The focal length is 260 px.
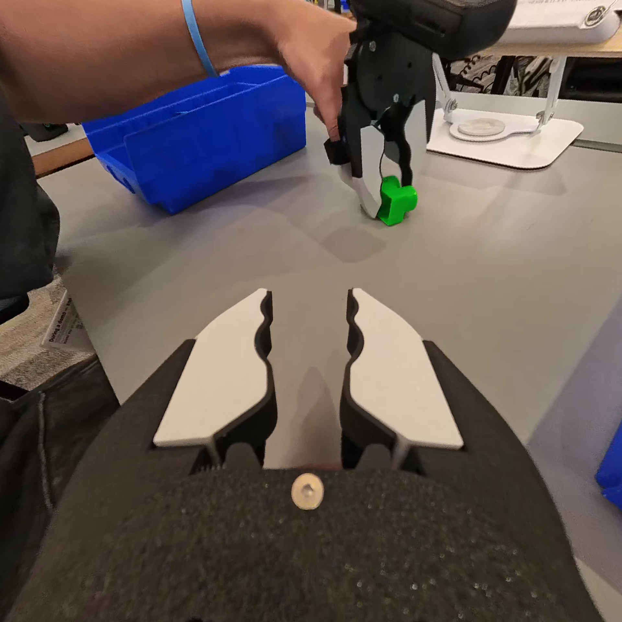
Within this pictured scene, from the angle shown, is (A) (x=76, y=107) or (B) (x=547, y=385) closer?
(B) (x=547, y=385)

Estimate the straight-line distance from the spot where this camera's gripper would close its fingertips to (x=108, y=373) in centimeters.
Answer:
19.3

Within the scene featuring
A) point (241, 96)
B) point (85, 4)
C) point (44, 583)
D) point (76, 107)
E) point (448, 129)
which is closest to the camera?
point (44, 583)

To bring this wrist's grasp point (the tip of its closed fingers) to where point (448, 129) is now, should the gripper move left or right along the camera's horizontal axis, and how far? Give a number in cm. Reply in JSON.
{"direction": "right", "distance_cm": 22.3}

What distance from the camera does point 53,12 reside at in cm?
21.5

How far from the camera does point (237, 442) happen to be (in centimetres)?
6.7

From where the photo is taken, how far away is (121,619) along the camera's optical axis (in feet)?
0.12

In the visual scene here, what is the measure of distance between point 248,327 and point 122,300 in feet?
0.81

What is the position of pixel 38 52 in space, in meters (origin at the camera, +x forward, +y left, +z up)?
(0.225, 0.235, 0.223)

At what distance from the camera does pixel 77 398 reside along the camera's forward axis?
27.5 cm

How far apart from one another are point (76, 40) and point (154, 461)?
355 millimetres

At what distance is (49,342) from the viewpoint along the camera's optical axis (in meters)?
0.61

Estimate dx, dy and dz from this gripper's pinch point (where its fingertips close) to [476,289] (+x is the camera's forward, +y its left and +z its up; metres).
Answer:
(0.079, -0.141, 0.009)

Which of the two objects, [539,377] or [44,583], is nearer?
[44,583]

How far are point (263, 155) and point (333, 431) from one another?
1.365 ft

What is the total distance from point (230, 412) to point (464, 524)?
0.05 m

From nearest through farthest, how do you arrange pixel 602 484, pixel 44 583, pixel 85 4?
pixel 44 583 → pixel 602 484 → pixel 85 4

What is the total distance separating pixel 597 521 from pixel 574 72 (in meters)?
1.86

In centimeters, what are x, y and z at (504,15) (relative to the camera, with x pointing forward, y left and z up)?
(14.5, -10.8, 16.4)

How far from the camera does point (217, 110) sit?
32.8 centimetres

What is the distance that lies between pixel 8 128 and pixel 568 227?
517mm

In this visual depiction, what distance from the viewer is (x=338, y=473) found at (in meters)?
0.05

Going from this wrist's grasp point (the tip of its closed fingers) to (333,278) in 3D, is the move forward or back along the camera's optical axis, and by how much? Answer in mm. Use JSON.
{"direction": "forward", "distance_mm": 109}

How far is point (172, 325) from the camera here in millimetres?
241

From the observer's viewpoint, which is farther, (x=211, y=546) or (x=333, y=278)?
(x=333, y=278)

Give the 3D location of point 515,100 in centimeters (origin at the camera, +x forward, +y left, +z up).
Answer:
(46.8, -36.6, 37.7)

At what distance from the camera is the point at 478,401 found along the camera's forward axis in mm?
71
